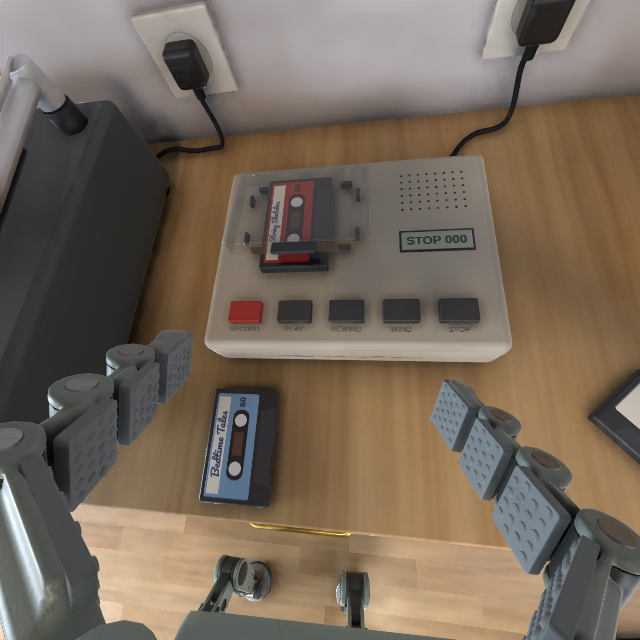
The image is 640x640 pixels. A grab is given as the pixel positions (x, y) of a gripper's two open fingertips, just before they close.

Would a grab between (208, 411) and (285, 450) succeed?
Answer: Yes

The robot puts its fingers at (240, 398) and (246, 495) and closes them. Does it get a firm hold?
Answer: No

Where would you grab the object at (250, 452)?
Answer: [[201, 441], [287, 447]]

